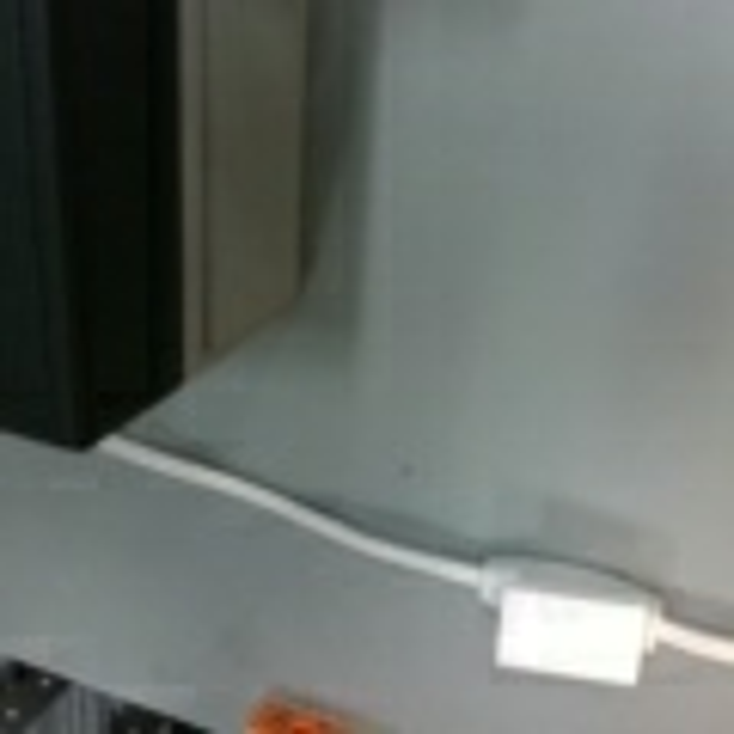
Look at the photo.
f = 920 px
Prompt: Work out which of the spot at pixel <223, 547> and the spot at pixel <412, 51> is closer to the camera. Reply in plain English.
Response: Pretty sure it's the spot at pixel <412, 51>.

Prompt: How far off is the spot at pixel <339, 302> from whoever took this picture? Answer in cm. Reply in plain English.
Response: I'd say 30.4 centimetres.

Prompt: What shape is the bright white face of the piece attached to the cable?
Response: It is roughly rectangular.

Prompt: If I'm looking through this camera, how far away is the spot at pixel <492, 565>? Answer in cm. Reply in plain English.
Response: About 30.9 centimetres.

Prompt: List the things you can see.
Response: White cable with a boxy piece, dark box-like object, beige panel, grey surface, orange object

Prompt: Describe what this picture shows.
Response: A blurry close view of a grey surface with a white cable running from a dark upright object to a white boxy piece, and part of something orange at the bottom edge.

Prompt: how far away is the grey table at <504, 278> from the camera in this shot
Answer in cm. Reply in plain English.
Response: Roughly 28.1 centimetres.

